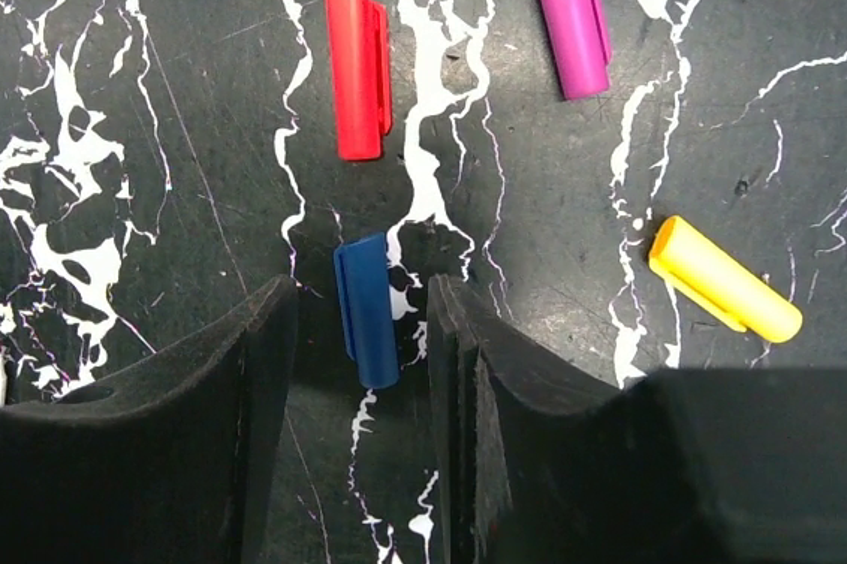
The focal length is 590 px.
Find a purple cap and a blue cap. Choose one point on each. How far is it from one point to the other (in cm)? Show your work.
Purple cap: pixel (569, 8), depth ≈ 14.0 cm
Blue cap: pixel (365, 308), depth ≈ 15.6 cm
Offset in the image plane ≈ 8.9 cm
Depth offset = 15.6 − 14.0 = 1.6 cm
Distance = √(offset in the image plane² + depth offset²) = √(8.9² + 1.6²) = 9.0 cm
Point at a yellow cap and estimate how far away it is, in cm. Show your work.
Location: (723, 279)
Edges: (655, 235), (789, 339)
Apparent span = √((789 − 655)² + (339 − 235)²) = 170 px
Real span ≈ 4.2 cm
Depth = focal length × real span ÷ apparent span = 590 × 4.2 ÷ 170 = 14.6 cm
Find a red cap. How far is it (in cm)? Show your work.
Location: (359, 72)
Edges: (332, 76), (390, 71)
Apparent span = √((390 − 332)² + (76 − 71)²) = 58 px
Real span ≈ 1.5 cm
Depth = focal length × real span ÷ apparent span = 590 × 1.5 ÷ 58 = 15.3 cm
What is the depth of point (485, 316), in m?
0.110
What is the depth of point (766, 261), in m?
0.155
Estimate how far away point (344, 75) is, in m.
0.147
